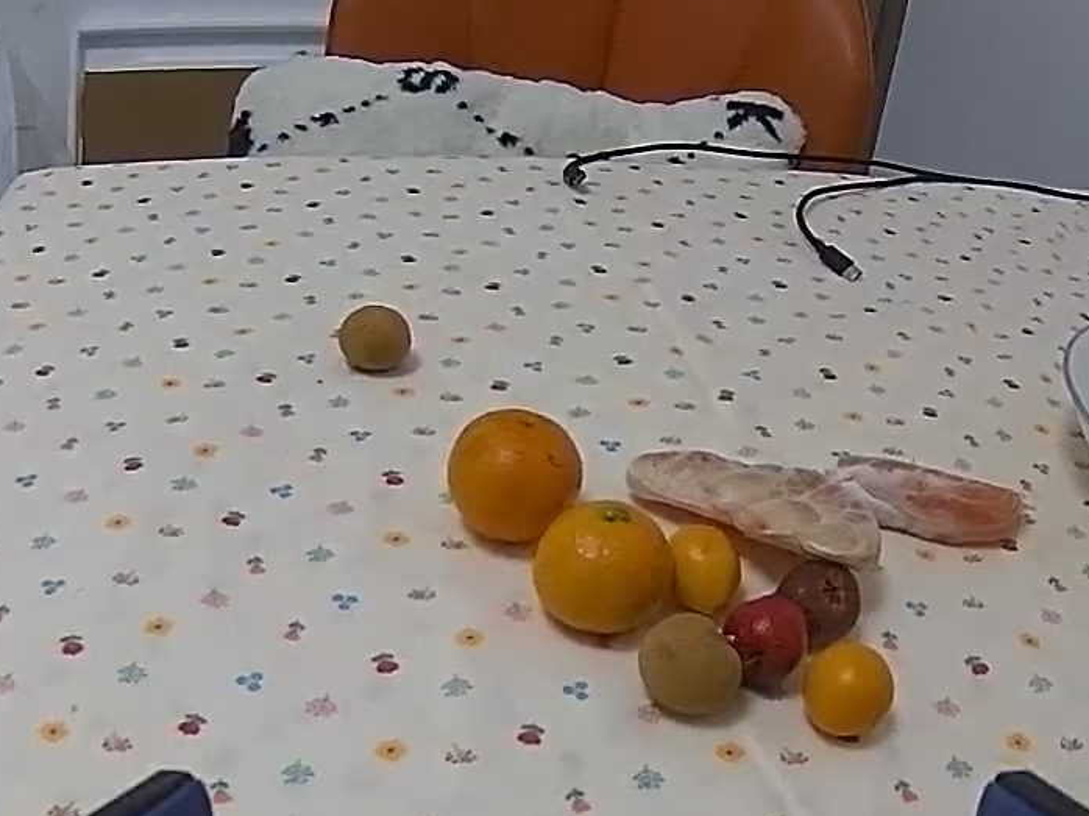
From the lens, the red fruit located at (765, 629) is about 31.8 centimetres away.
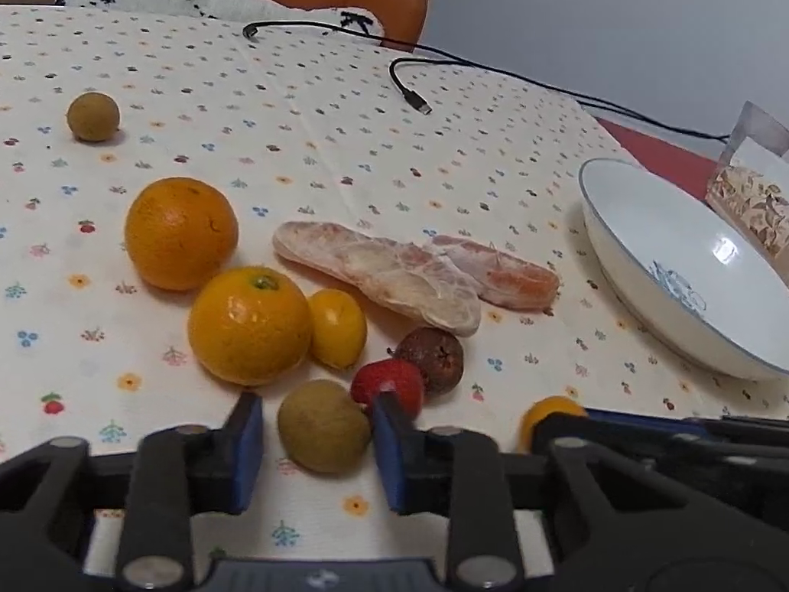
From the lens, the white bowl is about 35.0 centimetres away.
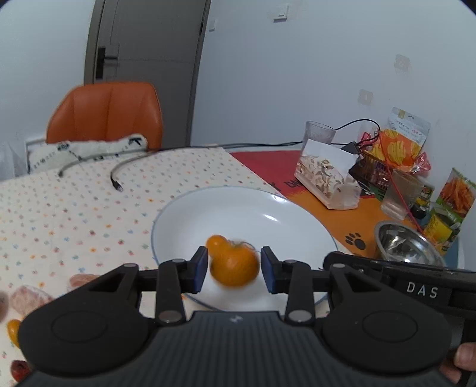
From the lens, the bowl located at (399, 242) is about 27.9 centimetres away.
